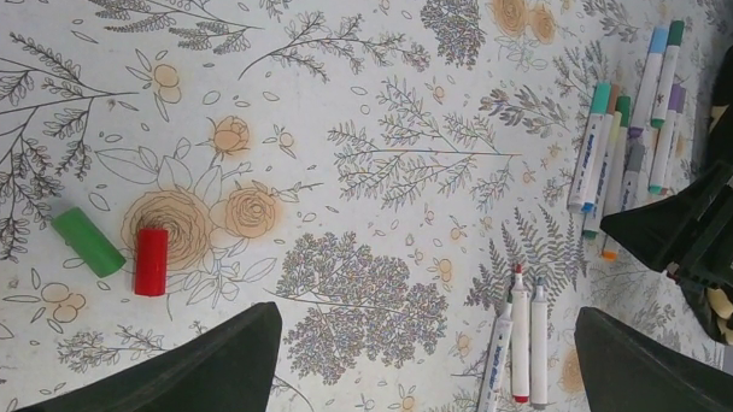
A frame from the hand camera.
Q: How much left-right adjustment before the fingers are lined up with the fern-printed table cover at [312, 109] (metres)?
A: 0.068 m left
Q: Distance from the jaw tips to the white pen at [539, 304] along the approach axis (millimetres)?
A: 157 mm
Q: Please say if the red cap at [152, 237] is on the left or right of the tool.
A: left
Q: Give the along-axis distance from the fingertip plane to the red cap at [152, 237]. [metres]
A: 0.071 m
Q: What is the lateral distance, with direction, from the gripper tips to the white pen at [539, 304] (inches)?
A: 3.3 in right
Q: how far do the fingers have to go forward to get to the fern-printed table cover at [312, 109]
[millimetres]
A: 163 mm
